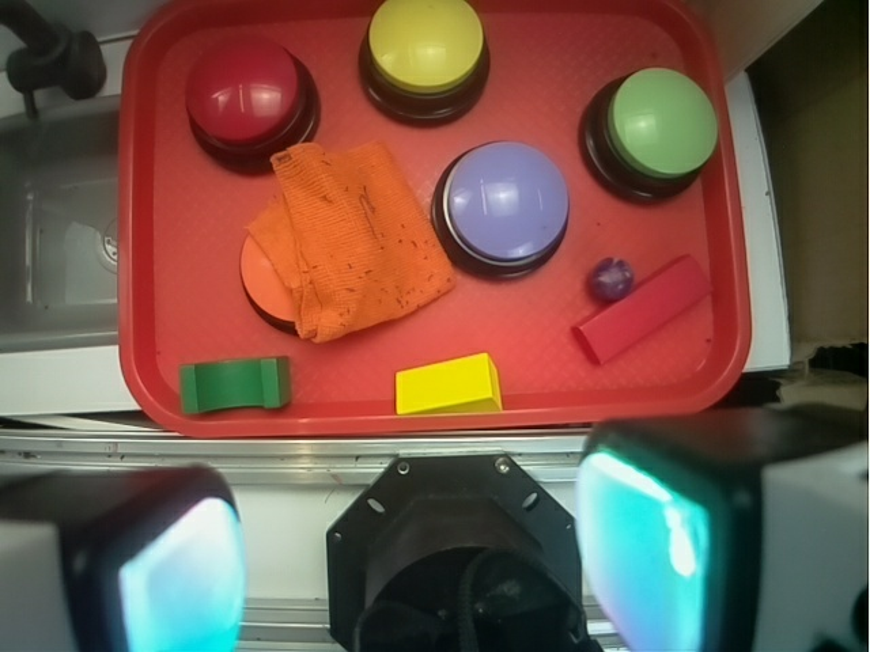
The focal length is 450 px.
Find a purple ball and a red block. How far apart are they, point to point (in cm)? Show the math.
Purple ball: at (611, 280), depth ≈ 26.7 cm
Red block: at (640, 310), depth ≈ 27.7 cm
Offset in the image plane ≈ 2.9 cm
Depth offset = 27.7 - 26.7 = 1.0 cm
Straight-line distance = sqrt(offset in the image plane^2 + depth offset^2) = sqrt(2.9^2 + 1.0^2) = 3.1 cm
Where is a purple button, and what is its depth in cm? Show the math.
Position in the image: (506, 203)
Edges: (505, 141), (505, 273)
Apparent size = 273 - 141 = 132 px
Physical size ≈ 7.7 cm
Distance from the camera = focal length * physical size / apparent size = 450 * 7.7 / 132 = 26.2 cm
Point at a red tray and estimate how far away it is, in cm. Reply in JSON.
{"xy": [150, 272], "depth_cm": 29.3}
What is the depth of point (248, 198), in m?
0.294
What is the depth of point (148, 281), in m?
0.292
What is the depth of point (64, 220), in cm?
30.3
